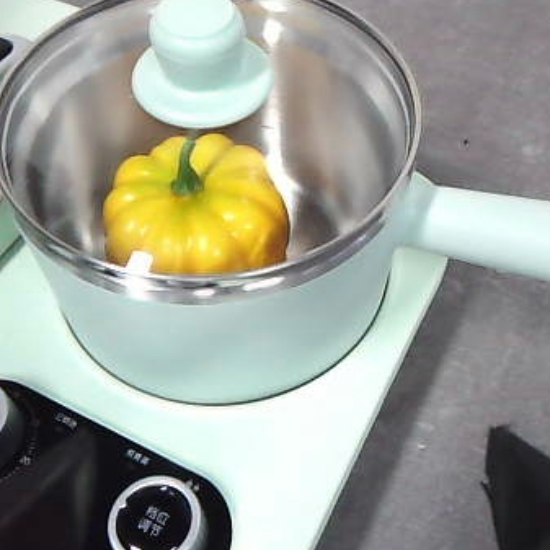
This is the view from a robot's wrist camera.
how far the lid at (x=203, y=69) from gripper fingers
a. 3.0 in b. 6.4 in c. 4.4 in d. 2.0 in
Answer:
b. 6.4 in
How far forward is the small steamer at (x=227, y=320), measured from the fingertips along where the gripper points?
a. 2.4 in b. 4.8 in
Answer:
b. 4.8 in
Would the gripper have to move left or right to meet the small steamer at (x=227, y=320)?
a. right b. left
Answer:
b. left
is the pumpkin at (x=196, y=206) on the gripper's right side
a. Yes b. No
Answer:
b. No
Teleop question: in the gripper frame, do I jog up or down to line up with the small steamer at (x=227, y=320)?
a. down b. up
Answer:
a. down
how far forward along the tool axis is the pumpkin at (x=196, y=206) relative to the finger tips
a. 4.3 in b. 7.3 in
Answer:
b. 7.3 in
